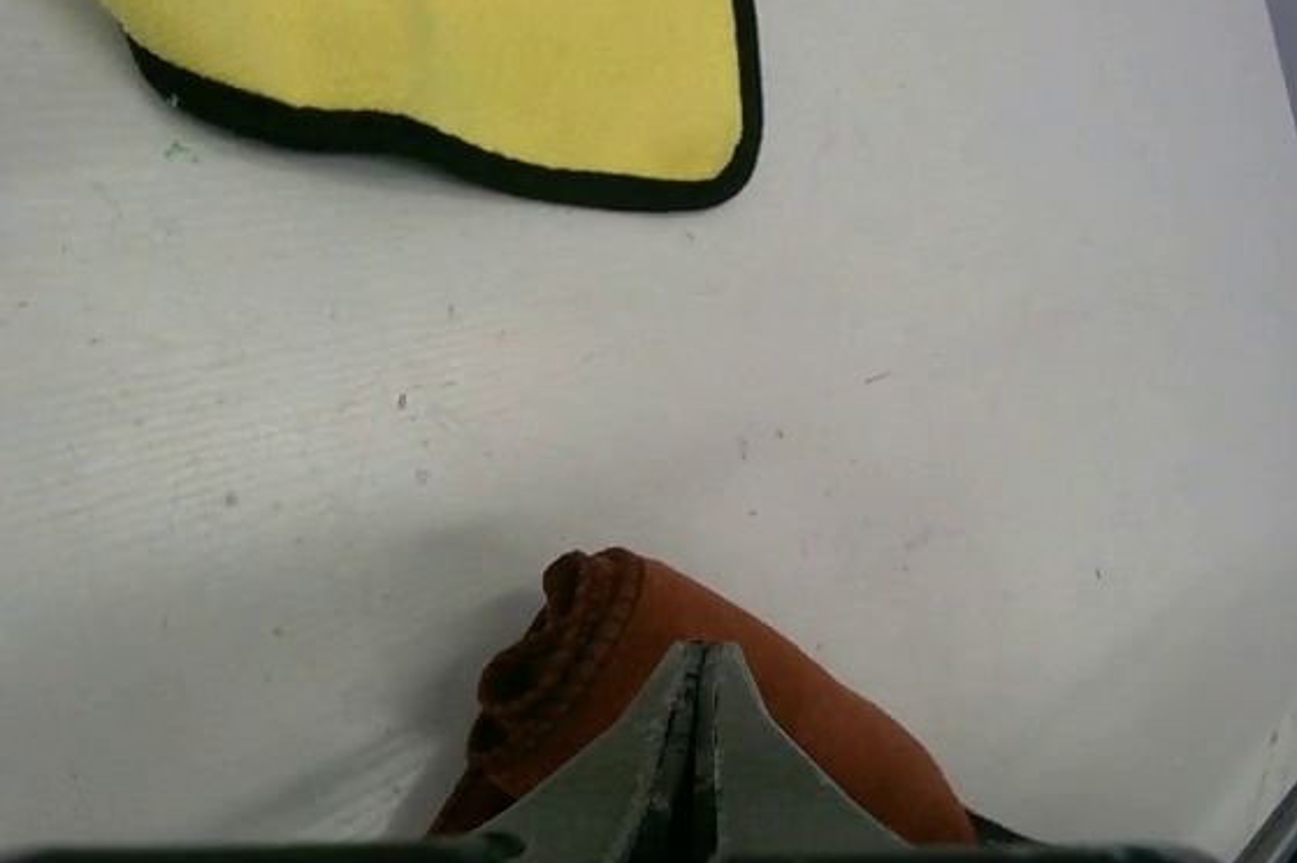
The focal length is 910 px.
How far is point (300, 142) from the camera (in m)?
0.207
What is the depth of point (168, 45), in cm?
18.7
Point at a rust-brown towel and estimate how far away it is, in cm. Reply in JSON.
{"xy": [616, 611], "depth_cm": 20.3}
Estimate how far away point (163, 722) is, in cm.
18.7
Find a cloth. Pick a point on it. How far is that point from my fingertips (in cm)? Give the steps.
Where the fingertips would meet: at (707, 653), depth ~ 14.8 cm
Cloth: at (553, 68), depth ~ 24.9 cm
Ahead = object depth - fingertip depth = 24.9 - 14.8 = 10.1 cm
Right of the fingertips ~ -4.8 cm
Down from the fingertips ~ -14.5 cm
Distance = sqrt(ahead**2 + right**2 + down**2) = sqrt(10.1**2 + (-4.8)**2 + (-14.5)**2) = 18.3 cm
